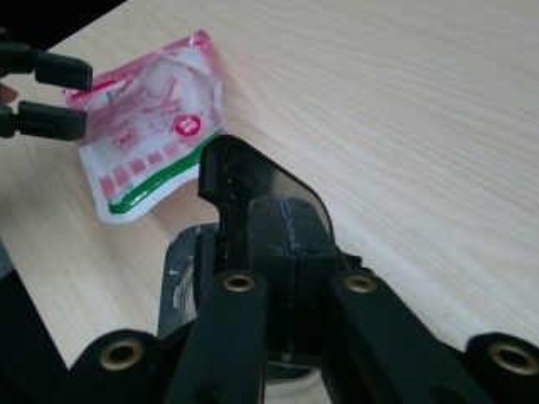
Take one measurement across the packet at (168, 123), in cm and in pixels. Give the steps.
Physical size: about 11.5 cm
Edges: (82, 162), (221, 101)
Apparent size = sqrt((221 - 82)^2 + (162 - 101)^2) = 152 px
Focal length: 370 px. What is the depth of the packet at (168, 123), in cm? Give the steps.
Depth = focal length * physical size / apparent size = 370 * 11.5 / 152 = 28.0 cm
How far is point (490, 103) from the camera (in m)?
0.291
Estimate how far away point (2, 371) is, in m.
0.325
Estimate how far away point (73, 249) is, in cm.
29.1
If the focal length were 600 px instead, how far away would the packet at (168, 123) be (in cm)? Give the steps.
Depth = focal length * physical size / apparent size = 600 * 11.5 / 152 = 45.4 cm
